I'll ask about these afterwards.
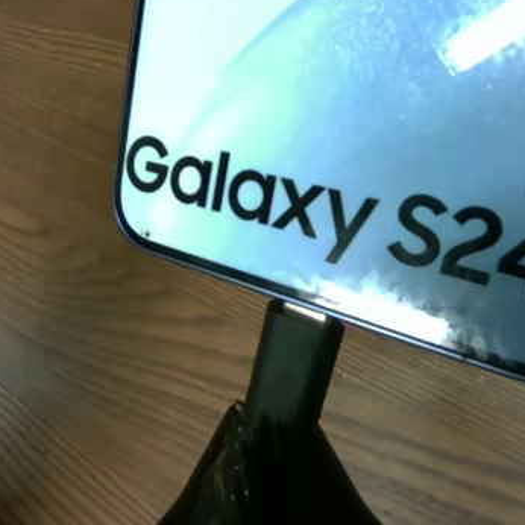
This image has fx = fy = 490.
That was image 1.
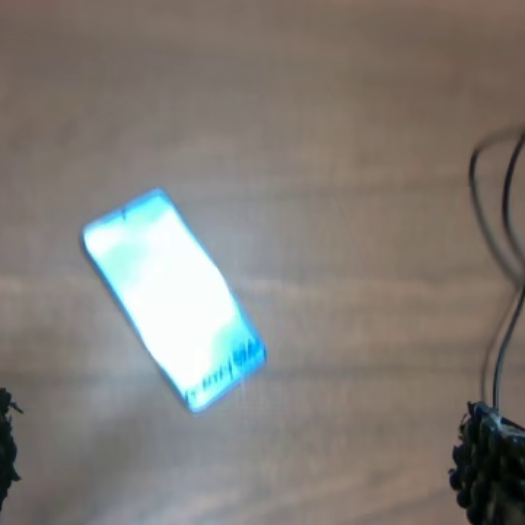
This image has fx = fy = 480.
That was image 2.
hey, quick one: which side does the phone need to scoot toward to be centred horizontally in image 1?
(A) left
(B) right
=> (A)
